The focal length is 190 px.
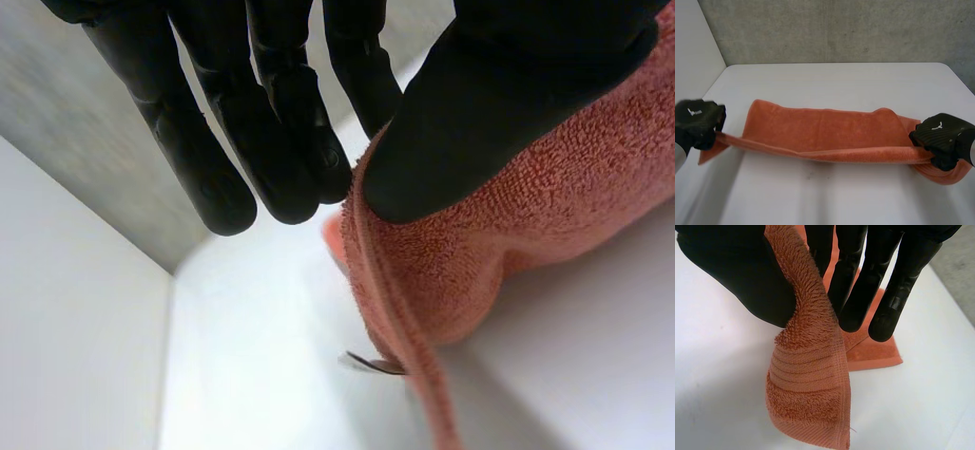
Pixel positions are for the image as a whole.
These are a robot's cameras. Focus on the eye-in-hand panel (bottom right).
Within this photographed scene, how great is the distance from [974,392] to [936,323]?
0.693ft

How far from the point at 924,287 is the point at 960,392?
0.34 metres

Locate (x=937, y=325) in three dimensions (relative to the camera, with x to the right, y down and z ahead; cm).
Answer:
(34.9, -3.0, 56.0)

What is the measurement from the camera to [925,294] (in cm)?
60.4

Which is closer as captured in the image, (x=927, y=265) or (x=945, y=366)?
(x=945, y=366)

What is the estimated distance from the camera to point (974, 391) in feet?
1.60

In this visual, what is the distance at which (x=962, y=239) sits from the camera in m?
0.59

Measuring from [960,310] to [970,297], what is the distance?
49mm

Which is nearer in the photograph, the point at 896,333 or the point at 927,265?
the point at 896,333

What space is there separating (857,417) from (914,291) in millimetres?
449

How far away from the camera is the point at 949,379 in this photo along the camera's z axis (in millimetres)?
465

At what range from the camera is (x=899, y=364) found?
415mm

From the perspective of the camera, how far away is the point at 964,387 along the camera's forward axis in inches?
18.72

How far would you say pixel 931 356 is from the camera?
0.48 meters

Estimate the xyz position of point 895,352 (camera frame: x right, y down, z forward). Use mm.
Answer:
(159, 36, 406)

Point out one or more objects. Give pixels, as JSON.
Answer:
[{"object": "orange towel", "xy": [811, 384]}]

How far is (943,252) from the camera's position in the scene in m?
0.64
